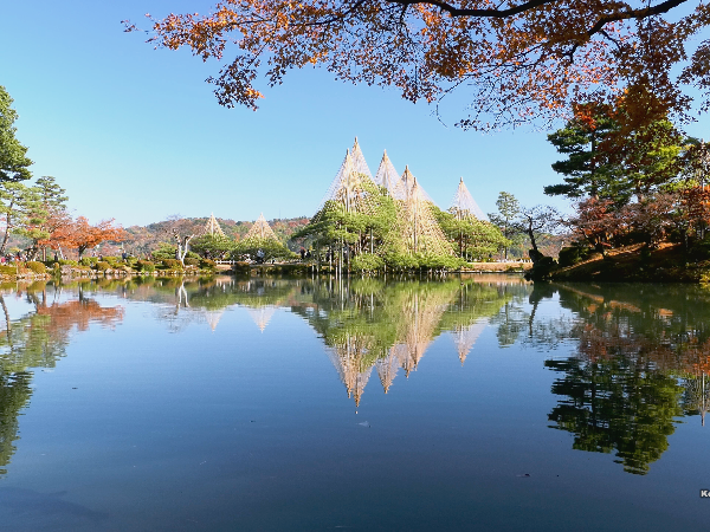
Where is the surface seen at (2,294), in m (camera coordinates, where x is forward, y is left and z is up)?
(17.80, 11.23, -0.92)

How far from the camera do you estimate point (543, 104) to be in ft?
23.9

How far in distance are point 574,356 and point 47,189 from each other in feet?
147

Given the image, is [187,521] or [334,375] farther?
[334,375]

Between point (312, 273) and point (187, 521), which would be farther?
point (312, 273)

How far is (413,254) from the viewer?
1415 inches

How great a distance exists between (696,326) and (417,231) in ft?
93.4

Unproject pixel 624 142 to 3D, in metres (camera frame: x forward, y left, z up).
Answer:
(7.02, -3.36, 1.54)

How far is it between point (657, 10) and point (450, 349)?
4.61 m

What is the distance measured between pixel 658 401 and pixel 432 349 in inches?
130

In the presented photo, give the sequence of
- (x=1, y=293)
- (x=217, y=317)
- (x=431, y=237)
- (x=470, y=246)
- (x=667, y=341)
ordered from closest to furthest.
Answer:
(x=667, y=341) < (x=217, y=317) < (x=1, y=293) < (x=431, y=237) < (x=470, y=246)

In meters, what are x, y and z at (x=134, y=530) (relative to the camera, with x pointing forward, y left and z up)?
(2.76, 1.09, -1.30)

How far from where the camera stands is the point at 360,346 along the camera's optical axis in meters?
7.91

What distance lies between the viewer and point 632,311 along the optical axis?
1231 cm

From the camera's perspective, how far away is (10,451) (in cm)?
377

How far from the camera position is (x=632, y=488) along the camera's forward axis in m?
3.17

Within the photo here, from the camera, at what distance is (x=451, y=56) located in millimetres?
6691

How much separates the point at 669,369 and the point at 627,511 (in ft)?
12.4

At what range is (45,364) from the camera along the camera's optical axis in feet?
21.9

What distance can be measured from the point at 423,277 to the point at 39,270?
2274 cm

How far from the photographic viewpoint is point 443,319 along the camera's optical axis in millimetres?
11325

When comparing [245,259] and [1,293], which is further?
[245,259]

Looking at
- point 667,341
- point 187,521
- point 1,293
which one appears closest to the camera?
point 187,521
